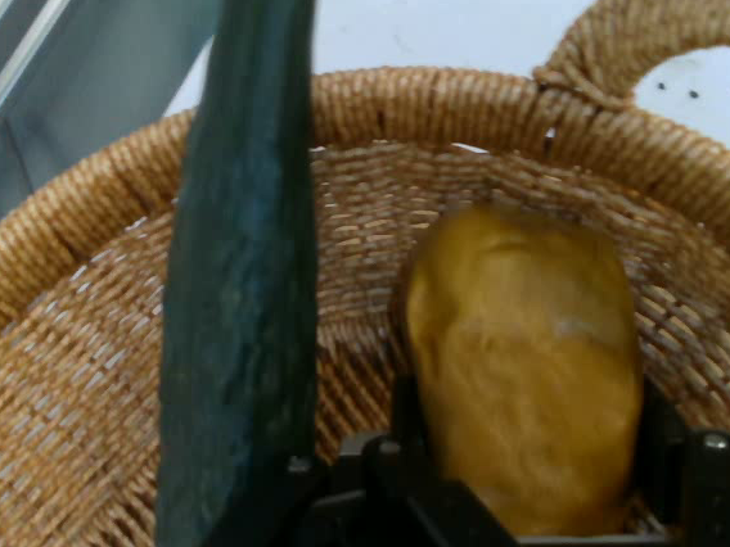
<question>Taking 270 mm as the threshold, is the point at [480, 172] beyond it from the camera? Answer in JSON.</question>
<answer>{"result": false}</answer>
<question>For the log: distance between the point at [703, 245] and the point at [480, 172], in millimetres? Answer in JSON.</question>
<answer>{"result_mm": 55}</answer>
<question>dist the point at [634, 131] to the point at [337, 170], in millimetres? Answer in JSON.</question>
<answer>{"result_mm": 74}</answer>
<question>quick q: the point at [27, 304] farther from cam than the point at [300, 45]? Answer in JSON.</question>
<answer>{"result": true}</answer>
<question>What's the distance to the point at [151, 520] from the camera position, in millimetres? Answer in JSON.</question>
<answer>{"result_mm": 236}</answer>
